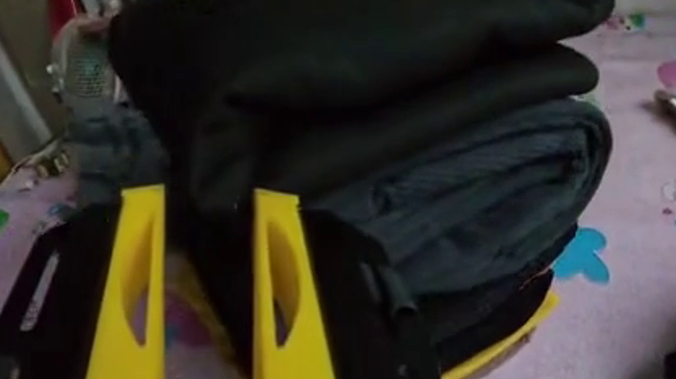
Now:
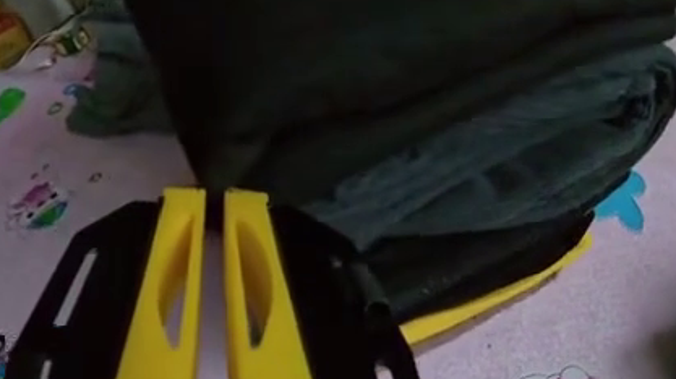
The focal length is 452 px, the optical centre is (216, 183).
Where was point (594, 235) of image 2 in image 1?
[558, 293]
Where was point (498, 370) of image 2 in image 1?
out of view
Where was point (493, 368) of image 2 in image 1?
out of view
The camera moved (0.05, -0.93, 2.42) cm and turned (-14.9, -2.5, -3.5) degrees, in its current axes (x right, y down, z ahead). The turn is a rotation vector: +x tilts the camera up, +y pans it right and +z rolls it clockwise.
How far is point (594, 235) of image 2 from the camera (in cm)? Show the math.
Same point in image 1: (558, 293)
Lens distortion: too large to triangulate
Depth ~ 24.8 cm
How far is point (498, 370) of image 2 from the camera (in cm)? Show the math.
Same point in image 1: out of view, so can't triangulate
Depth ~ 21.8 cm
